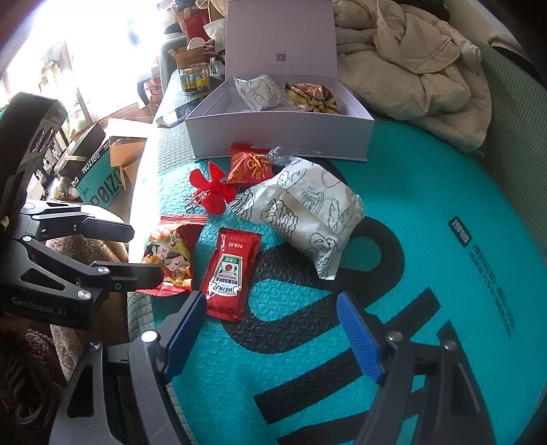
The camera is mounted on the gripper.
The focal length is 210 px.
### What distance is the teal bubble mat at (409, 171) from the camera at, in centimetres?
23.8 cm.

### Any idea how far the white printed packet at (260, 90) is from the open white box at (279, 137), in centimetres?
14.9 cm.

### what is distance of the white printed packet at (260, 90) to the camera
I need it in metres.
0.290 m.

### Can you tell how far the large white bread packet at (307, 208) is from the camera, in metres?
0.151 m.

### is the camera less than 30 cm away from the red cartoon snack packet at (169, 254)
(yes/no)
Yes.

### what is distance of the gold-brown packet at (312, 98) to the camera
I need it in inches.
10.4 in.

